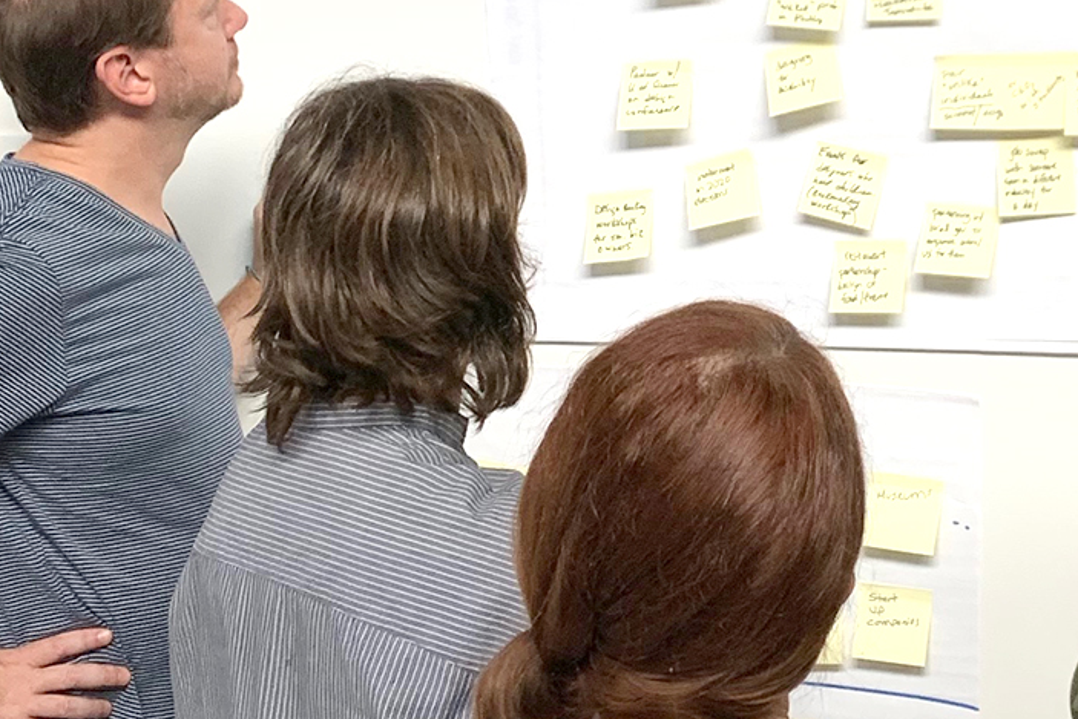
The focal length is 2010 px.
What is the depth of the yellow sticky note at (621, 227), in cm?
221.5
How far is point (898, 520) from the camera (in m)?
2.133
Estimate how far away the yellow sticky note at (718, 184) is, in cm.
216.4
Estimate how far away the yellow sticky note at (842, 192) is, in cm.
211.7
